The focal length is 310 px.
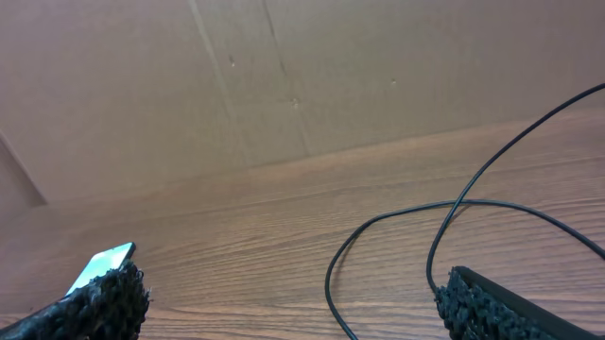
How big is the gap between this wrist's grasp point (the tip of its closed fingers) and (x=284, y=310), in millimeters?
253

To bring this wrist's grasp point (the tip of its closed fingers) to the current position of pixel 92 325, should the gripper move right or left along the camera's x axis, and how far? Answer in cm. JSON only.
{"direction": "left", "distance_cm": 4.8}

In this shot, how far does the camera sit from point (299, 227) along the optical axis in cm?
44.2

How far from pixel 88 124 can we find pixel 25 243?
0.300 m

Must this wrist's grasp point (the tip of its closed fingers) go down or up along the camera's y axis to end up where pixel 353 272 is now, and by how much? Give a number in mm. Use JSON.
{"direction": "down", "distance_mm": 80}

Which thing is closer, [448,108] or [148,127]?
[448,108]

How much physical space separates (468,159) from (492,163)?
3.5cm

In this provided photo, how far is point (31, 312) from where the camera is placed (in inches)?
17.41

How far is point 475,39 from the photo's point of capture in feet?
1.655

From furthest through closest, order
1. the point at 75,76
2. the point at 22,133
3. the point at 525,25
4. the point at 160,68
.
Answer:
the point at 22,133 → the point at 75,76 → the point at 160,68 → the point at 525,25

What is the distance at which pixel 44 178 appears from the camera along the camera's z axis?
0.856 m

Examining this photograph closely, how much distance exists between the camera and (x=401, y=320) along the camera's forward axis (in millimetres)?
273

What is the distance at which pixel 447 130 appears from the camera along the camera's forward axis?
0.577 meters

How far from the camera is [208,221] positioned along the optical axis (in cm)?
53.2

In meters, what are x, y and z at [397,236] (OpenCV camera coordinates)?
(0.117, 0.082, 0.368)

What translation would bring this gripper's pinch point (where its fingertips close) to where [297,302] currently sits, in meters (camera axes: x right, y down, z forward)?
(-0.002, 0.107, 0.229)

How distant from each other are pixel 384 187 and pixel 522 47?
32.8 centimetres

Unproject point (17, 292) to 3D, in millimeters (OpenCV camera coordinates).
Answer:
(-469, 206, 505)

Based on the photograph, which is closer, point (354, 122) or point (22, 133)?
point (354, 122)

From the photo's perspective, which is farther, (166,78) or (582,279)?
(166,78)

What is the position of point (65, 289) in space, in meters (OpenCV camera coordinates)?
(-0.362, 0.188, 0.470)

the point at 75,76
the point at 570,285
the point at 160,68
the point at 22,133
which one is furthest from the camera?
the point at 22,133

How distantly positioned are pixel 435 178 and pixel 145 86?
611mm

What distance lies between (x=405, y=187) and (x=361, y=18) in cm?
30.0

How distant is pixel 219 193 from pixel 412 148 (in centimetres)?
38.2

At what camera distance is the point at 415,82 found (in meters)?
0.554

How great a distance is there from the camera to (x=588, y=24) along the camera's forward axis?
46.7cm
